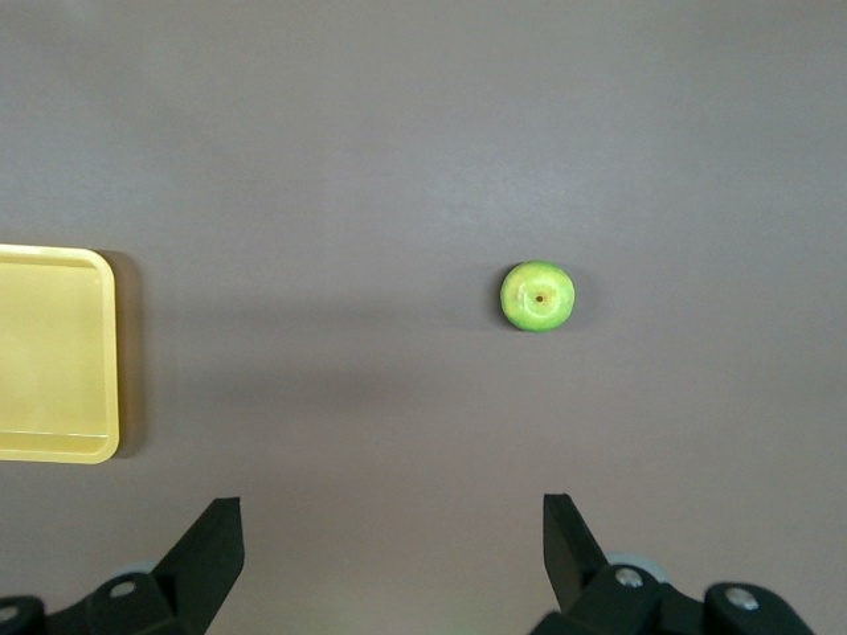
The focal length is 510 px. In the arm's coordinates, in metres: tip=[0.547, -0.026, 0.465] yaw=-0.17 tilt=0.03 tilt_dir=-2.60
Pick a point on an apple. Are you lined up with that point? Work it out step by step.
Apple: pixel (537, 296)
Spot straight below the gripper: (422, 316)
Gap right in the image ~ 0.129 m
Gap up in the image ~ 0.028 m
Image right, in the arm's axes = (cos(yaw), sin(yaw)) = (cos(-0.17), sin(-0.17)) = (0.986, -0.169)
Image up, in the arm's axes = (-sin(yaw), cos(yaw)) = (0.169, 0.986)
Move = gap right * image right + gap up * image up = 0.129 * (0.986, -0.169) + 0.028 * (0.169, 0.986) = (0.132, 0.006) m
New position = tip + move = (0.547, -0.026) + (0.132, 0.006) = (0.679, -0.020) m
Length of the move = sqrt(0.132**2 + 0.006**2) = 0.132 m
Lined up (within 0.02 m)? 0.132 >= 0.02, so no
